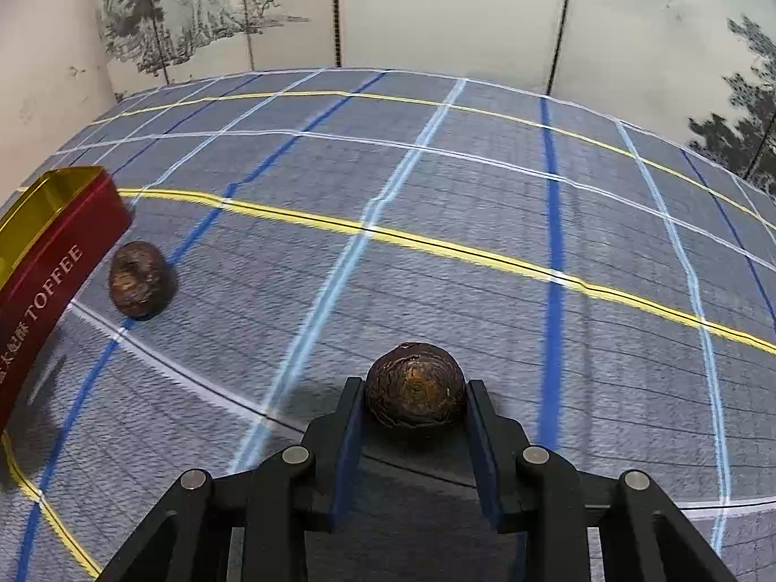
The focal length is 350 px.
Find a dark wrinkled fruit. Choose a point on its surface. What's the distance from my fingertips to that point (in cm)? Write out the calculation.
Where the fingertips would meet: pixel (416, 396), depth ≈ 12.9 cm
Dark wrinkled fruit: pixel (415, 385), depth ≈ 10.8 cm
Forward = object depth - fingertip depth = 10.8 - 12.9 = -2.1 cm
Right of the fingertips ≈ 0.0 cm
Down from the fingertips ≈ -1.0 cm
Total distance = √(forward² + right² + down²) = √((-2.1)² + 0.0² + (-1.0)²) = 2.3 cm
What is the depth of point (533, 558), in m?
0.048
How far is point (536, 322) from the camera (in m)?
0.152
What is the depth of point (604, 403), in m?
0.127
